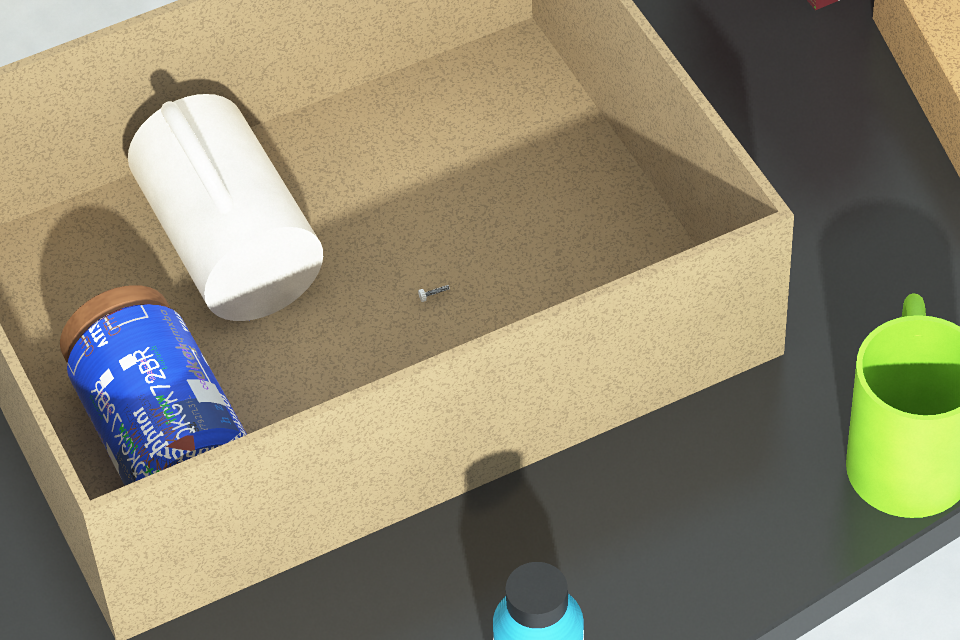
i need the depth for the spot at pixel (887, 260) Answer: Around 1.64 m.
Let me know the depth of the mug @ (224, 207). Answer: Around 1.58 m.
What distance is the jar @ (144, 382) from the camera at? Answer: Around 1.51 m.
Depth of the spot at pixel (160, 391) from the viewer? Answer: Around 1.51 m.
